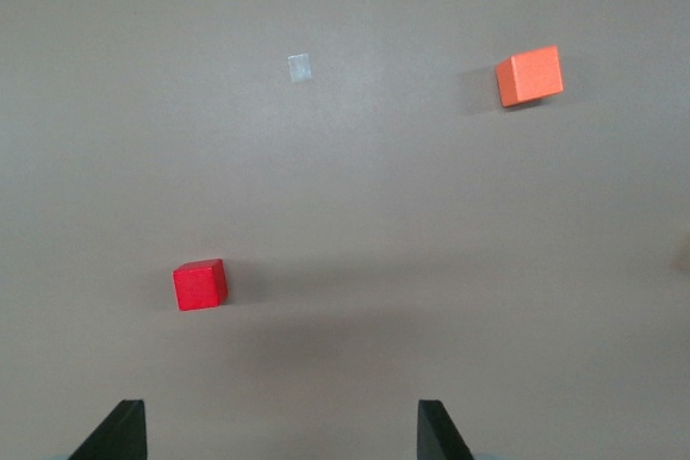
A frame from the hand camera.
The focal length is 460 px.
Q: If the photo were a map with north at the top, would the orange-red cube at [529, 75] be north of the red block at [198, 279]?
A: Yes.
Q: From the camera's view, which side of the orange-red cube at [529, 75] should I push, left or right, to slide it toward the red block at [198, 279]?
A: Right.
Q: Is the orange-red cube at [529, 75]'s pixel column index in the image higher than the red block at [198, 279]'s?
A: Yes.
